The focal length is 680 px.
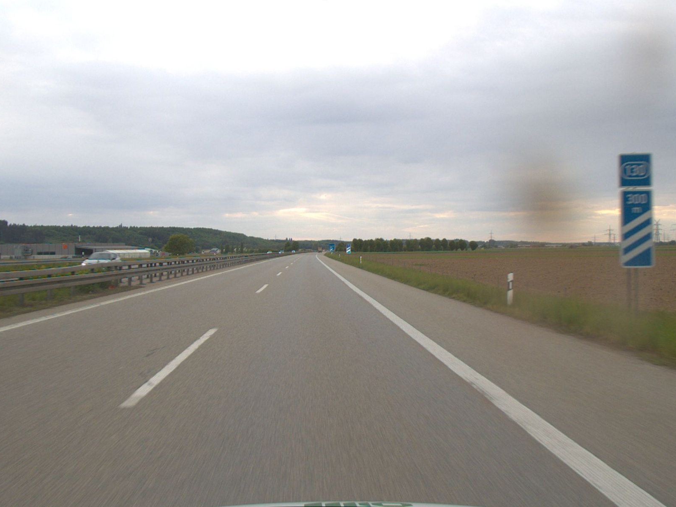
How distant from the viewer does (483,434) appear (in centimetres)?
587

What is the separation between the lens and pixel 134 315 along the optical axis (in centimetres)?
1566

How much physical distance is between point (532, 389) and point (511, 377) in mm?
780

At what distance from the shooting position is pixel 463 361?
31.9 feet

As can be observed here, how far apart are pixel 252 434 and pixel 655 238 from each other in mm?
10810

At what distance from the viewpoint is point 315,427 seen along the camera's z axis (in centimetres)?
600

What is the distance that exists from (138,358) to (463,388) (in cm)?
454

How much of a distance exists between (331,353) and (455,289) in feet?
48.8

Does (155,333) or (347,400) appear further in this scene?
(155,333)

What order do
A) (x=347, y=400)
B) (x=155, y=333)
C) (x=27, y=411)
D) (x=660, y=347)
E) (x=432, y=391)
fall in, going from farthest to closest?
(x=155, y=333) > (x=660, y=347) > (x=432, y=391) > (x=347, y=400) > (x=27, y=411)

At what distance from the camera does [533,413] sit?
6.61m

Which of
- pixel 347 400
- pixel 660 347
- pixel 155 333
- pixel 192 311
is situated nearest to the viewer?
pixel 347 400

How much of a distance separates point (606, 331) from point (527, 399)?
6.06m

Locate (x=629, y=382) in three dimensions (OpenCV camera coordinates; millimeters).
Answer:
(3512, 1485, 8307)

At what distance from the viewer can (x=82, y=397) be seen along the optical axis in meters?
7.04

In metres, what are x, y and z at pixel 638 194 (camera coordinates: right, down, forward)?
(6.01, -1.13, 13.79)

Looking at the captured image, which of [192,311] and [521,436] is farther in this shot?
[192,311]

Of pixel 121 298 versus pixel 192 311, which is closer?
pixel 192 311

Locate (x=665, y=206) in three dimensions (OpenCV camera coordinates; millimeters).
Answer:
(5672, -780, 11941)

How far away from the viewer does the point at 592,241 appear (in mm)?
14028

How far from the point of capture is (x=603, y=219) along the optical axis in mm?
13942

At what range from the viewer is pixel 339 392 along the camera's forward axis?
7.51m

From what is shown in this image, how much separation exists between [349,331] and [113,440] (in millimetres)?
7863
